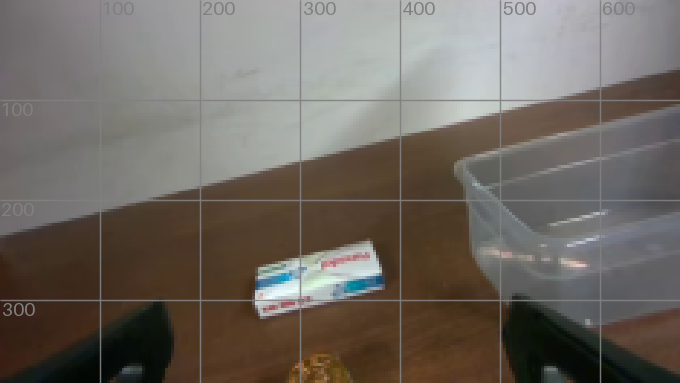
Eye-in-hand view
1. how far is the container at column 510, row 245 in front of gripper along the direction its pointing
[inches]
5.2
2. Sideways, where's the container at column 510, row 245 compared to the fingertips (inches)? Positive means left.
-4.8
